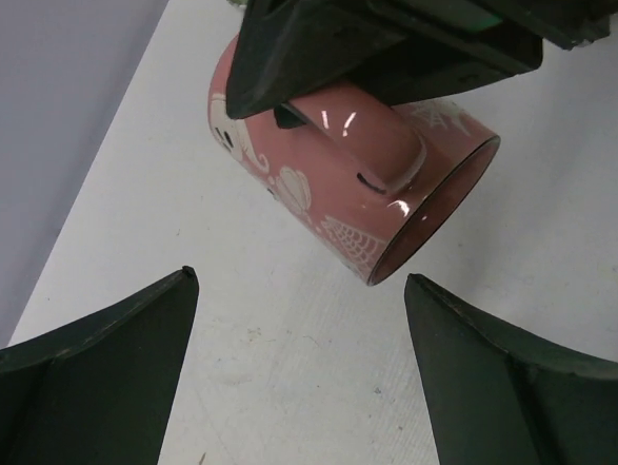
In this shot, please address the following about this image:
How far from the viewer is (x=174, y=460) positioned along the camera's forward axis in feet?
1.290

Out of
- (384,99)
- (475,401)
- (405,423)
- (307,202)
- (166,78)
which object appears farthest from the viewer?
(166,78)

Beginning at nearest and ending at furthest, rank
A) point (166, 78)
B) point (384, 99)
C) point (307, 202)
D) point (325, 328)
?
1. point (384, 99)
2. point (307, 202)
3. point (325, 328)
4. point (166, 78)

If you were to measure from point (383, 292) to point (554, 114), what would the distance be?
0.190 meters

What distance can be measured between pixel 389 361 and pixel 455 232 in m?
0.114

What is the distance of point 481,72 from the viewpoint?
0.103 m

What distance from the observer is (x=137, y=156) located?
0.520m

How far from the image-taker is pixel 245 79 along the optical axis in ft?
0.404

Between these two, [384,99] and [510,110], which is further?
[510,110]

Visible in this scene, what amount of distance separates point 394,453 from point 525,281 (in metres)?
0.161

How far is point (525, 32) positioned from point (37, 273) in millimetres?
637

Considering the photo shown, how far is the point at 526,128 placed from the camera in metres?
0.318

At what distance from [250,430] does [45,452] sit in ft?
1.071

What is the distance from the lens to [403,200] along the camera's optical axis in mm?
149

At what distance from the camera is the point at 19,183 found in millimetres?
513

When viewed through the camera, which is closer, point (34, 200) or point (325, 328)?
point (325, 328)

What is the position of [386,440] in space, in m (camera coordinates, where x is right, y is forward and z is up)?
(0.059, 0.312, -0.158)

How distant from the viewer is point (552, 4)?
80 mm

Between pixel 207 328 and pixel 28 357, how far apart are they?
1.141ft

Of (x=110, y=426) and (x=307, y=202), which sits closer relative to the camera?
(x=110, y=426)

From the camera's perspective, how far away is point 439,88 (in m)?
0.113

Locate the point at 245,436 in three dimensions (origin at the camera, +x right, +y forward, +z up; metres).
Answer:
(-0.056, 0.365, -0.180)

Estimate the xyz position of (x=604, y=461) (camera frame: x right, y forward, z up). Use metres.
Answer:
(0.038, 0.052, -0.029)
